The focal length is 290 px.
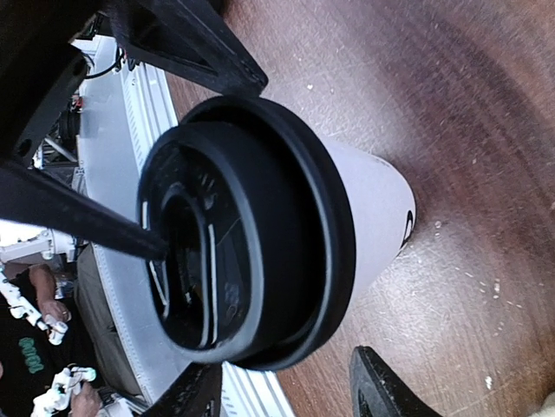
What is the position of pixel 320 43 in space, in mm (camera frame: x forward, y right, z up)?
(180, 26, 111)

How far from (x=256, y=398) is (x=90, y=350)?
839 millimetres

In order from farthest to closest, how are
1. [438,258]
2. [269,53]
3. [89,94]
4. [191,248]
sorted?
[89,94]
[269,53]
[438,258]
[191,248]

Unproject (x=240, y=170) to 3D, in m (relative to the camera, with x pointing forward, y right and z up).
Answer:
(0.063, -0.009, 0.008)

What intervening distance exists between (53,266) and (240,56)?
3.688 ft

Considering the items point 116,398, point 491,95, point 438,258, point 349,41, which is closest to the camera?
point 491,95

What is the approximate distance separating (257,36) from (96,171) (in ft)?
1.75

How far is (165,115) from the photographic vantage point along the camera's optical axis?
12.85 inches

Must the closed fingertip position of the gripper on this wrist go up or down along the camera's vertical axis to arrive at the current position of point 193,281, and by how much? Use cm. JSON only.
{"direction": "up", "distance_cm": 3.1}

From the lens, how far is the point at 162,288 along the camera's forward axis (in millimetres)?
94

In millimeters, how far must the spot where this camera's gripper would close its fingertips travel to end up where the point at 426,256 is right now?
102

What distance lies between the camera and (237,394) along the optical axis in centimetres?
28.7

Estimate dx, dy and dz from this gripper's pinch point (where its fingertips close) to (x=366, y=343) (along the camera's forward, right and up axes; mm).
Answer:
(88, 56, -39)

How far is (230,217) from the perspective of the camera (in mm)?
67

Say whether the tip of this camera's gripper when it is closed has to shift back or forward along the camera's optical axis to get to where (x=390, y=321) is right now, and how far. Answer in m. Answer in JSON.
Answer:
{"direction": "forward", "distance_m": 0.075}

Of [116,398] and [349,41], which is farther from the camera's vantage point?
[116,398]

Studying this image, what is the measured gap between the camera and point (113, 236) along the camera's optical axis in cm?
7.0

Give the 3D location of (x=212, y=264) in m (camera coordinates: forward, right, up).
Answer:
(0.073, -0.018, -0.015)

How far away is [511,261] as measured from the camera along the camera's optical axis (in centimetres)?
11.8

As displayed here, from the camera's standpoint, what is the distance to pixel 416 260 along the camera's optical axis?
0.15 m

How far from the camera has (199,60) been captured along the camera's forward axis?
99 mm

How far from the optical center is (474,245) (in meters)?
0.13

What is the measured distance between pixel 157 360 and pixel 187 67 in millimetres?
509

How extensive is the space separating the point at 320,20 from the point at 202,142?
16.4cm

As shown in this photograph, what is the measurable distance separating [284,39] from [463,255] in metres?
0.19

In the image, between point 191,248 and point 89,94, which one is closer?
point 191,248

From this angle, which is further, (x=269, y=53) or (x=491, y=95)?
(x=269, y=53)
